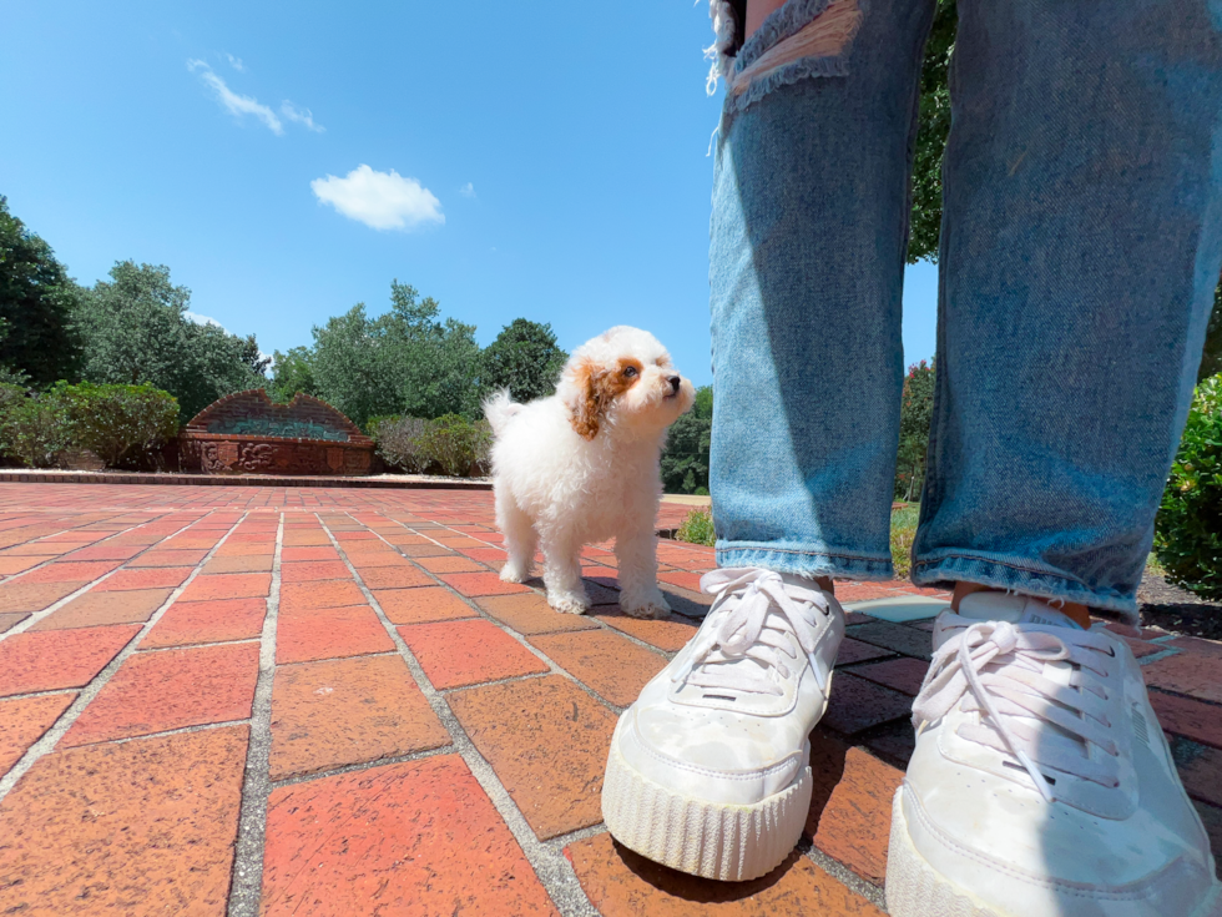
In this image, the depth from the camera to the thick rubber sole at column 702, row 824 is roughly 31.6 cm.
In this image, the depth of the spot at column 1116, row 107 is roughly 35.8 cm.
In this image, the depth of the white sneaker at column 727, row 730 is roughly 35.5 cm.
